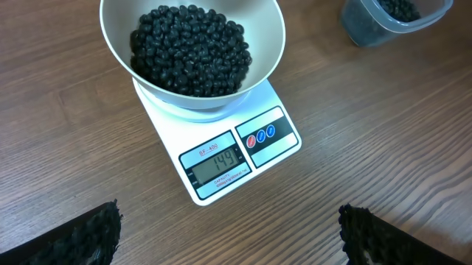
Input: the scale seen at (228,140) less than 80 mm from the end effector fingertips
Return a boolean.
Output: False
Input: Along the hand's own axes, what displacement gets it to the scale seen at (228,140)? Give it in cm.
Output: left by 0.9, down by 5.8, forward by 17.3
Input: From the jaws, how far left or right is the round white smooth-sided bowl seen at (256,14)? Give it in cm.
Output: right by 2.2
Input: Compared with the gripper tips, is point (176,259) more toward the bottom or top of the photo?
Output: Bottom
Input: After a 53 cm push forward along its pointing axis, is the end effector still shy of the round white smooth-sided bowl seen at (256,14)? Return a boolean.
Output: False
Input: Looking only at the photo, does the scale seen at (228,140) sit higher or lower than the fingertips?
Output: Higher
